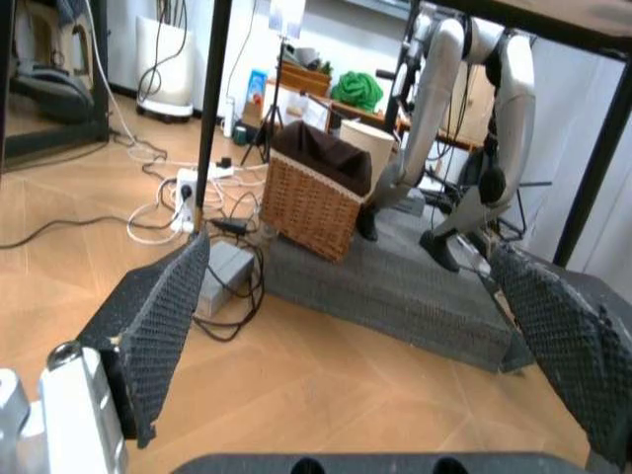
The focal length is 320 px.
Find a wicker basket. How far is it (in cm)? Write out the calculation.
Location: (312, 209)
Edges: (265, 186), (353, 231)
Size in pixels = sqrt((353 - 265)^2 + (231 - 186)^2) = 99 px
Real size: about 29.3 cm
Depth = focal length * real size / size in pixels = 320 * 29.3 / 99 = 94.7 cm
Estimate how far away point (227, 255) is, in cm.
103.3
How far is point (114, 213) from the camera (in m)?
1.16
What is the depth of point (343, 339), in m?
0.94
